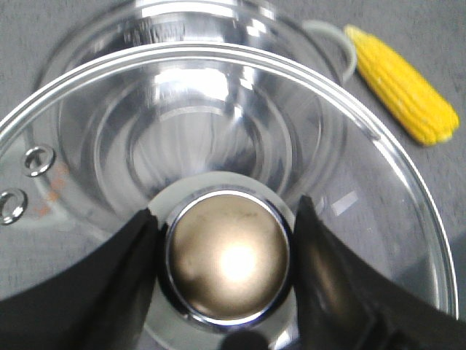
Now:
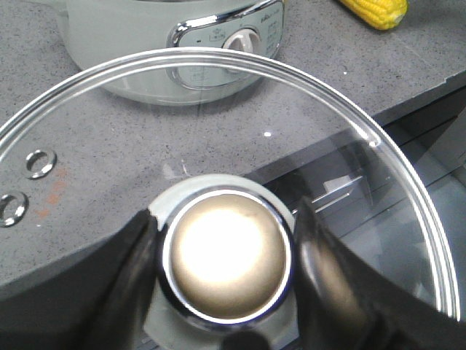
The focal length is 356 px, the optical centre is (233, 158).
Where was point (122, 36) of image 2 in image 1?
hidden
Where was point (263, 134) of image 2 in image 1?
hidden
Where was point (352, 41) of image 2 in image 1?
hidden
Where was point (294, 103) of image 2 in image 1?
hidden
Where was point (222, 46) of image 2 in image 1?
hidden
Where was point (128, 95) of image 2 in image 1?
hidden
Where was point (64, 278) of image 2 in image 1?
on the gripper
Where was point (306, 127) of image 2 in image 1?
hidden
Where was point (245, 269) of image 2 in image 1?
moved
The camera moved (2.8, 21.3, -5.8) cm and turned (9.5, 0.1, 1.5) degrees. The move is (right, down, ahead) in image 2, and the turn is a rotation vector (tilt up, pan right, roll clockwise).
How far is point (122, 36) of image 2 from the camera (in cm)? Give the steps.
Same point in image 1: hidden, so can't triangulate
Depth ≈ 30.1 cm
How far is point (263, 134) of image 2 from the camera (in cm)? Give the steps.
Same point in image 1: hidden, so can't triangulate
Depth ≈ 38.7 cm
